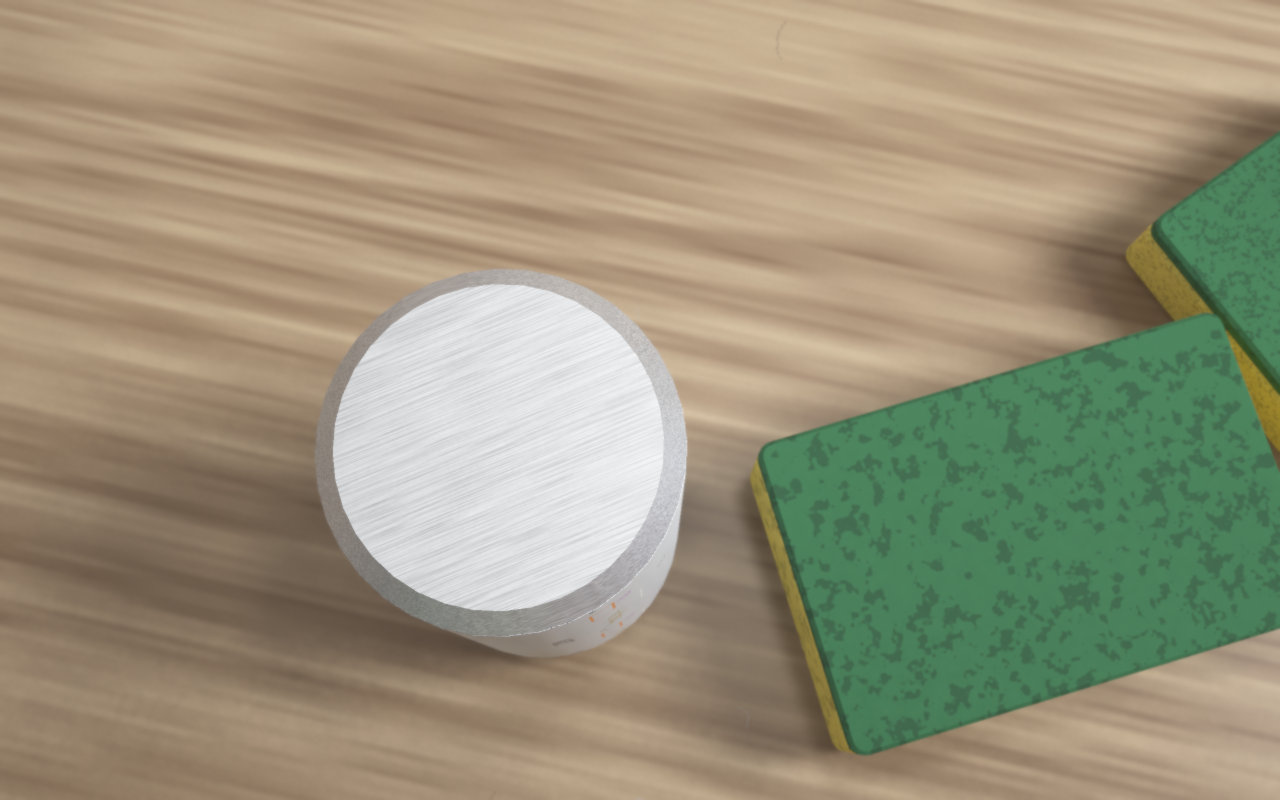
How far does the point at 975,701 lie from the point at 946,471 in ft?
0.17

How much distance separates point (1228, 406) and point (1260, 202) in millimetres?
55

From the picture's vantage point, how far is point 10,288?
1.336ft

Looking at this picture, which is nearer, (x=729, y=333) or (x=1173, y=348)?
(x=1173, y=348)

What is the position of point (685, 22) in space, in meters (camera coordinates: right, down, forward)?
(0.012, -0.101, 0.420)

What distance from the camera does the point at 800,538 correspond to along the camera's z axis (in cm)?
35.5

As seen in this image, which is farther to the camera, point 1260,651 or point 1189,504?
point 1260,651

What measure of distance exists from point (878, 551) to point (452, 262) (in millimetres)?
135

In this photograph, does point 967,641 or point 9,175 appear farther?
point 9,175

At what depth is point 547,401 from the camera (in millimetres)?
276

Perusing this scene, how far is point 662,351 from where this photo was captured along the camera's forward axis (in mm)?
402

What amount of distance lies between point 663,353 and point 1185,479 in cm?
13.0

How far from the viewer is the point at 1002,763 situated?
1.252 ft

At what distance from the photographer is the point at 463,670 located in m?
0.39

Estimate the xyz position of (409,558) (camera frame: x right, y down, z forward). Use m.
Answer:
(-0.040, 0.027, 0.270)

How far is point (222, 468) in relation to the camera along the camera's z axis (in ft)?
1.30

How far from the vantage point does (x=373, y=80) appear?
0.42 meters
